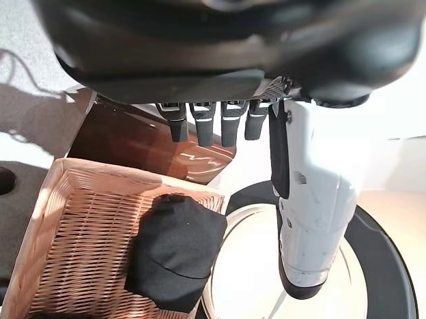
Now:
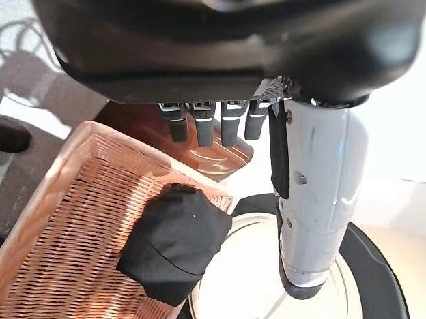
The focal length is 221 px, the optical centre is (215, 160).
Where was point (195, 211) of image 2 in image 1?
[188, 219]
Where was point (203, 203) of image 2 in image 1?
[194, 209]
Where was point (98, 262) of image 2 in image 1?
[106, 286]
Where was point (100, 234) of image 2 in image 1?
[101, 259]
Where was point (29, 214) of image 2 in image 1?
[23, 261]
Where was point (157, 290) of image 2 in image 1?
[167, 302]
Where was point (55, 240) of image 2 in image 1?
[58, 275]
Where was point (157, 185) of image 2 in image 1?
[147, 200]
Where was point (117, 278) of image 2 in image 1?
[128, 297]
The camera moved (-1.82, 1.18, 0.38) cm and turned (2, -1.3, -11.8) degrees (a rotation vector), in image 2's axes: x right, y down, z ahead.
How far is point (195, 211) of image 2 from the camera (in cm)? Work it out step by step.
Same point in image 1: (188, 219)
Lens distortion: small
With the camera's turn undone = (188, 219) rotated by (-2, 1.3, 11.8) degrees = (180, 221)
Shift in x = 180 - 195 = -15 px
Pixels from centre = 180 - 215 = -35 px
Depth = (focal length * move right - pixels from centre * move ahead) / shift = (221 * (-1.82) - (-35) * 0.38) / (-15) = (-402.22 - (-13.3)) / (-15) = -388.92 / (-15) = 25.9 cm
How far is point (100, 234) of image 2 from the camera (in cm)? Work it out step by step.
Same point in image 1: (101, 259)
Lens distortion: small
With the camera's turn undone = (101, 259) rotated by (-2, 1.3, 11.8) degrees = (87, 242)
Shift in x = 87 - 100 = -13 px
Pixels from centre = 87 - 215 = -128 px
Depth = (focal length * move right - pixels from centre * move ahead) / shift = (221 * (-1.82) - (-128) * 0.38) / (-13) = (-402.22 - (-48.64)) / (-13) = -353.58 / (-13) = 27.2 cm
